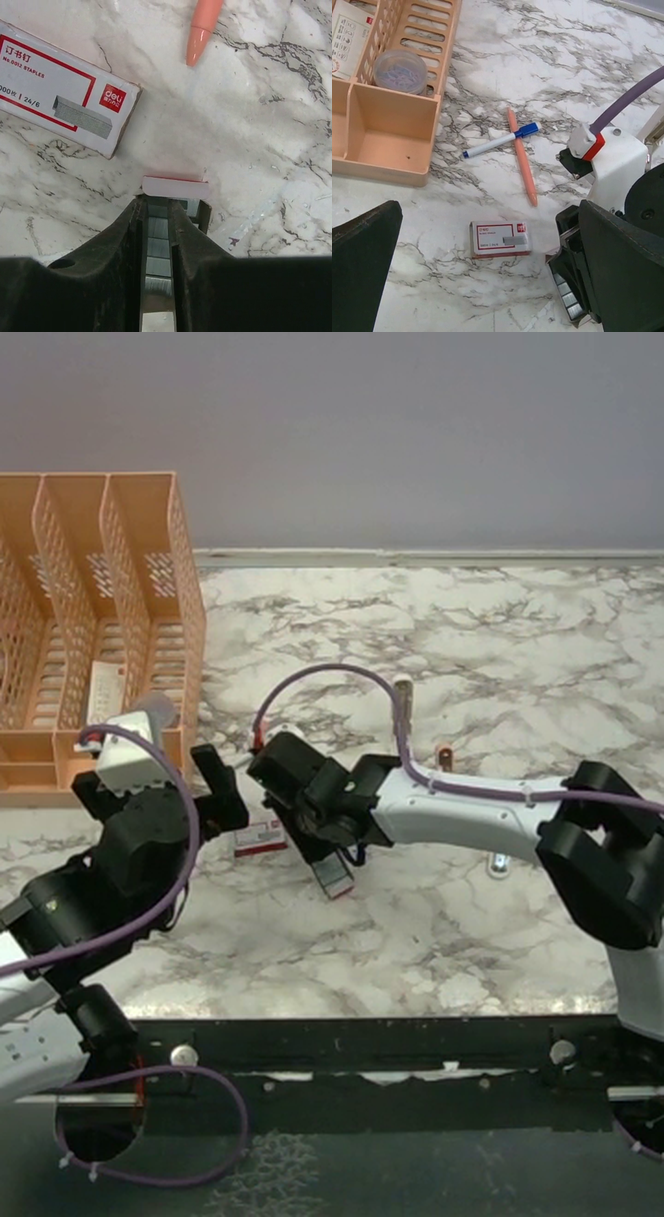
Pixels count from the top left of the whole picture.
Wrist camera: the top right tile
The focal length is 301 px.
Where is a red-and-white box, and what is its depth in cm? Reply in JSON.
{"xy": [501, 239], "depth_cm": 33.6}
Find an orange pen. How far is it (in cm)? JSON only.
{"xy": [523, 166], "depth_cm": 38.8}
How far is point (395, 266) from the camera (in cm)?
31.3
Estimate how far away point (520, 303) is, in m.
0.331
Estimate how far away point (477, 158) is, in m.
0.384
